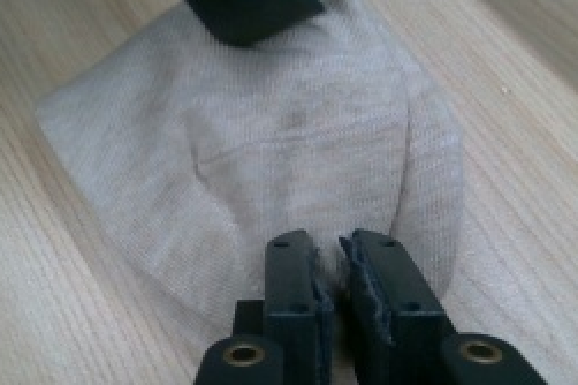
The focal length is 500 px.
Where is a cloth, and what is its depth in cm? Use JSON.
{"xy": [229, 146], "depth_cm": 9.6}
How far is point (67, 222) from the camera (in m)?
0.127
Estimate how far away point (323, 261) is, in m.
0.092
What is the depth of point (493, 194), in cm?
12.8
